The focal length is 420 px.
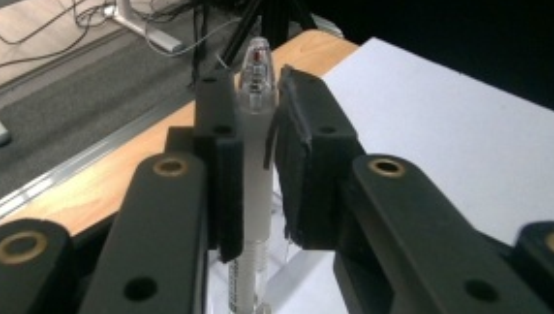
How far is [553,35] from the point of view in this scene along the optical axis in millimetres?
963

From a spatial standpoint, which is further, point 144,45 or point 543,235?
point 144,45

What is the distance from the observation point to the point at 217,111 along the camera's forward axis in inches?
3.65

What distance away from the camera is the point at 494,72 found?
3.583 feet

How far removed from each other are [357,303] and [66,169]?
130.9 centimetres

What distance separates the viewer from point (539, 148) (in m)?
0.472

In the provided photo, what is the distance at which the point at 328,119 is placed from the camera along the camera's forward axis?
91 millimetres

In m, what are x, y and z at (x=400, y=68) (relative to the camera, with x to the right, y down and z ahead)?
(0.155, -0.114, 0.559)

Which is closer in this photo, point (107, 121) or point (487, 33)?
point (487, 33)

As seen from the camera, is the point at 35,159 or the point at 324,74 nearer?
the point at 324,74

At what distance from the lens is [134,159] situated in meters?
0.441

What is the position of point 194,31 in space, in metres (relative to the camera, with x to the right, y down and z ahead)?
(-0.371, -0.561, 1.839)

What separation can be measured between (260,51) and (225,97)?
0.051ft

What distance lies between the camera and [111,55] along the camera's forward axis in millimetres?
1666

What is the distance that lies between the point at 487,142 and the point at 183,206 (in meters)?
0.467

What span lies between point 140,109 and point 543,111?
122.3 cm

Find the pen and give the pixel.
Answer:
(254, 194)

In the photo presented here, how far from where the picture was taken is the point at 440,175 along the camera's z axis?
1.415 feet
